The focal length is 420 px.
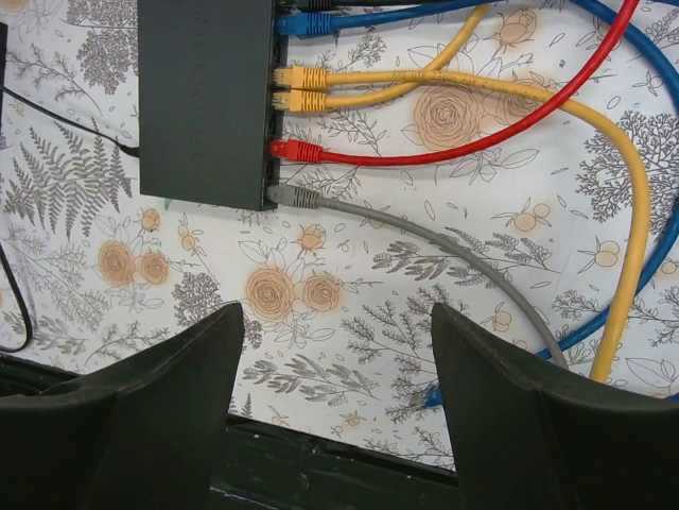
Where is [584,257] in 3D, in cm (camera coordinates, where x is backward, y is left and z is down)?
(-23.5, -13.9, -0.1)

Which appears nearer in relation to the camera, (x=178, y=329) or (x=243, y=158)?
(x=243, y=158)

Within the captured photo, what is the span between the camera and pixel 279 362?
0.32 meters

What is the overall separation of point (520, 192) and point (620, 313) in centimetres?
10.3

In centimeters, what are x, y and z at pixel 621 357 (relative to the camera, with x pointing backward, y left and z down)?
(-23.9, -16.3, 5.7)

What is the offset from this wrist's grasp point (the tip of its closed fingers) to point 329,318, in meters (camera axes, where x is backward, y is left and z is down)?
(-0.146, 0.006, 0.022)

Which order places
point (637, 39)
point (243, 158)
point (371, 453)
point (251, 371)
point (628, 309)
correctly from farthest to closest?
point (251, 371) > point (371, 453) > point (243, 158) > point (637, 39) > point (628, 309)

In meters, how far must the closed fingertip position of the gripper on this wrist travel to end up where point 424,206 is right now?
0.13

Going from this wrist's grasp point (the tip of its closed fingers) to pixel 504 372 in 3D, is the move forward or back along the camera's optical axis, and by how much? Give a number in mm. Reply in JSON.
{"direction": "back", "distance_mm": 63}

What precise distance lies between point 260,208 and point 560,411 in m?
0.23

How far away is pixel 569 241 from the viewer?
0.24 metres

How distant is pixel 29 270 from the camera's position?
1.280 feet

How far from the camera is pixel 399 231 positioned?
267 millimetres

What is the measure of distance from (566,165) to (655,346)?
11.4 centimetres

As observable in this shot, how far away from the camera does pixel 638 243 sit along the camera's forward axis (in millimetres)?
154

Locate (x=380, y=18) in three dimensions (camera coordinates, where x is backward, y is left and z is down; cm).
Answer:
(-23.8, -2.3, -13.8)

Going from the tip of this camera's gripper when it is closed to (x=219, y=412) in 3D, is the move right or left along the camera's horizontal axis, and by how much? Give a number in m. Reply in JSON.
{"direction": "left", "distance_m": 0.034}

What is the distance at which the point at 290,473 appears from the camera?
13.23 inches

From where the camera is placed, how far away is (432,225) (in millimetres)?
260

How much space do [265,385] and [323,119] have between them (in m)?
0.20

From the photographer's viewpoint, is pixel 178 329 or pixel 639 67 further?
pixel 178 329

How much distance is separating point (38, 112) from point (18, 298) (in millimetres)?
178

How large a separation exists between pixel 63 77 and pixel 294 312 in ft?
0.88

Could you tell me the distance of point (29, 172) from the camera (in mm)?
366

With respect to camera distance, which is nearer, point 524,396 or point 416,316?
point 524,396

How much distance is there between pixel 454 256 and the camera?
259mm

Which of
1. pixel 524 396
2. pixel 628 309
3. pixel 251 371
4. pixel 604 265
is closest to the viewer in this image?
pixel 524 396
